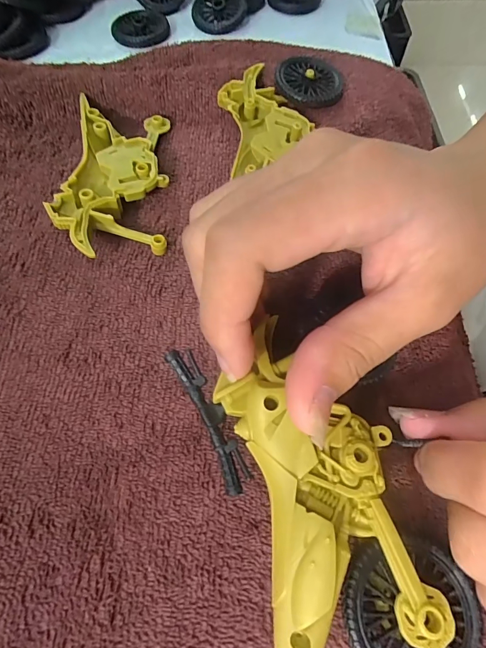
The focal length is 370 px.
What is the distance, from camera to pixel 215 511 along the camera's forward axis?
0.126m

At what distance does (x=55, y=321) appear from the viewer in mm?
157

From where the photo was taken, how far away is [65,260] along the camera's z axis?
170 mm

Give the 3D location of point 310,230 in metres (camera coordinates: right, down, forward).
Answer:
(0.017, -0.023, 0.092)

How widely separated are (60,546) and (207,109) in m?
0.218

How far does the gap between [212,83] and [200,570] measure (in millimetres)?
233

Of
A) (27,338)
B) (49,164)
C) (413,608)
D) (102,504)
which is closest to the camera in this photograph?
(413,608)

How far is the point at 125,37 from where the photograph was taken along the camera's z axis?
0.829ft

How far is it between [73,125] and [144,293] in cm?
12.3

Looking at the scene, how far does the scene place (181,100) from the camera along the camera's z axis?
211mm

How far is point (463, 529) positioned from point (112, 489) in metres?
0.105

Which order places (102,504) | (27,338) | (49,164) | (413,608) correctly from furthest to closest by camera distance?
1. (49,164)
2. (27,338)
3. (102,504)
4. (413,608)

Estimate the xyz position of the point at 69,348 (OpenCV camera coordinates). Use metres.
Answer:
(-0.070, 0.010, 0.152)

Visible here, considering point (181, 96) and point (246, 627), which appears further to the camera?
point (181, 96)

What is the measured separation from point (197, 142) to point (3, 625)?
21.6 cm

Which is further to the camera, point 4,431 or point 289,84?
point 289,84

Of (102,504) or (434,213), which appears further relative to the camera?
(102,504)

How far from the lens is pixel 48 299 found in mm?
162

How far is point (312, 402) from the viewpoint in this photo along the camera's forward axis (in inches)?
3.95

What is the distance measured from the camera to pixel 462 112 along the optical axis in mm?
1699

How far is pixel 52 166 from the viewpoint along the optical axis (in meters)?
0.198

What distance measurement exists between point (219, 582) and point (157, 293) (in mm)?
108

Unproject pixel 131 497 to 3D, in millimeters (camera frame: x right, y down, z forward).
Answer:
(-38, 59, 127)
